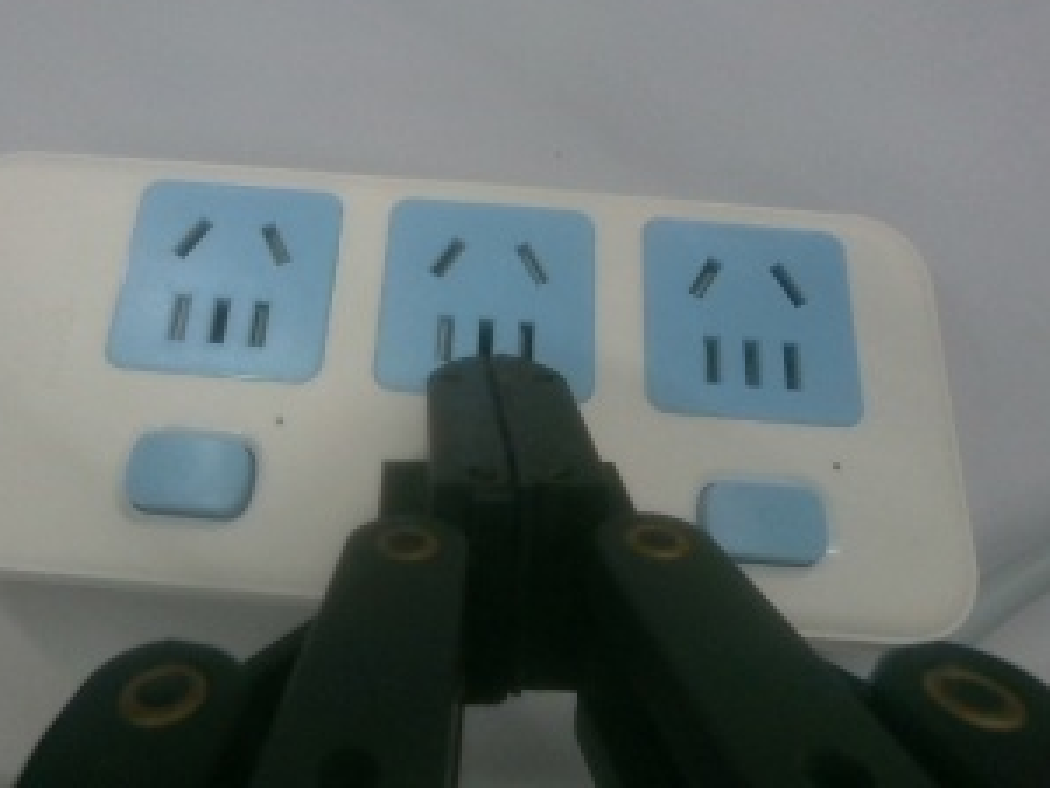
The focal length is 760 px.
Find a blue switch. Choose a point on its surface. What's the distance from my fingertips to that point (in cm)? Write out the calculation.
Where the fingertips would meet: pixel (482, 412), depth: about 11.2 cm
Blue switch: pixel (190, 474), depth: about 10.9 cm
Forward = object depth - fingertip depth = 10.9 - 11.2 = -0.3 cm
Right of the fingertips: about -4.2 cm
Down from the fingertips: about 0.9 cm
Total distance = sqrt(forward^2 + right^2 + down^2) = sqrt((-0.3)^2 + (-4.2)^2 + 0.9^2) = 4.3 cm
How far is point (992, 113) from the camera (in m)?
0.168
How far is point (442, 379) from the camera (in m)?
0.104
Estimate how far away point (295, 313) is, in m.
0.120
